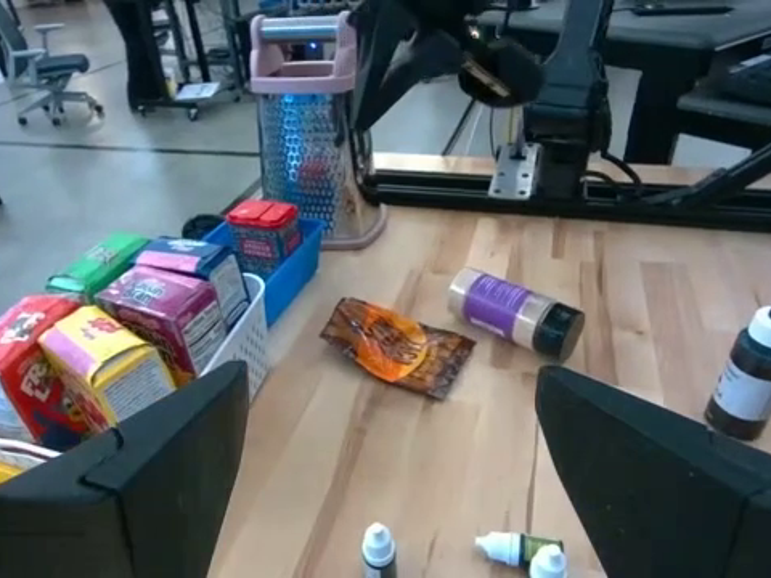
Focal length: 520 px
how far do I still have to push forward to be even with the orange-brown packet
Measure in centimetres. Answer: 30.9
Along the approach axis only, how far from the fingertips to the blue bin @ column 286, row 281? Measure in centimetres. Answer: 39.1
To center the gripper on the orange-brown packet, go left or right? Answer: right
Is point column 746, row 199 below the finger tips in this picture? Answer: No
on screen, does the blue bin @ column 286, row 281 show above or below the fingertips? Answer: Above
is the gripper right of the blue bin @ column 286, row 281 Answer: Yes
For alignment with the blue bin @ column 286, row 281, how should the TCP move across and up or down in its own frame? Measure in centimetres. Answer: left 7.1; down 10.9
